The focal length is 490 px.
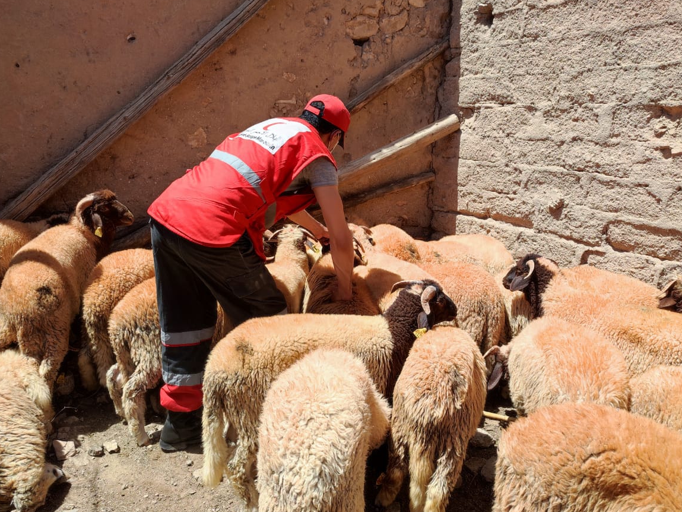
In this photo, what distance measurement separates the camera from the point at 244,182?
127 inches

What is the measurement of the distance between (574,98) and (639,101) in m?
0.60

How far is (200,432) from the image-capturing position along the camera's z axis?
3.72 meters

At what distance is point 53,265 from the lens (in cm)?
435

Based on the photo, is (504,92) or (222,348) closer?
(222,348)

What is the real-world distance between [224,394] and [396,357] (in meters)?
1.14

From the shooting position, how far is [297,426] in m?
2.31

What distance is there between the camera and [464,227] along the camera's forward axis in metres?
6.09

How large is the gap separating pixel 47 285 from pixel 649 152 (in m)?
5.19

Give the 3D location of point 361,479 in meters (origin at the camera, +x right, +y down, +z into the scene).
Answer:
(0.10, 1.09, 2.40)

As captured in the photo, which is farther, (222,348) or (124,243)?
(124,243)

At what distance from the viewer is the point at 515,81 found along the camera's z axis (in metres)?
5.19

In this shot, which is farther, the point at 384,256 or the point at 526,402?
the point at 384,256

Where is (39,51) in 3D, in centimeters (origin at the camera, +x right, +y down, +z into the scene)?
(-289, -195, 482)

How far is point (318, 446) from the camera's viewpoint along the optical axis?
2222mm

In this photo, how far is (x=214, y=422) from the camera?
2911 millimetres

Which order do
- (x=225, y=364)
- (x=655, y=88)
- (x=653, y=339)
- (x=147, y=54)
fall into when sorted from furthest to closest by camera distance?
(x=147, y=54) > (x=655, y=88) > (x=653, y=339) > (x=225, y=364)

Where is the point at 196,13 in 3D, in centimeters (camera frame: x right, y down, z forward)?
(-150, -251, 519)

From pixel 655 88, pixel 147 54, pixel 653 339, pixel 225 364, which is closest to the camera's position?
pixel 225 364

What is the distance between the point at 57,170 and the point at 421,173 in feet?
13.4

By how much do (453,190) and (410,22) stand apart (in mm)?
2085

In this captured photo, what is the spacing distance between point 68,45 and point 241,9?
1723mm

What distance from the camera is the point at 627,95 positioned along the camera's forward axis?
4270 mm
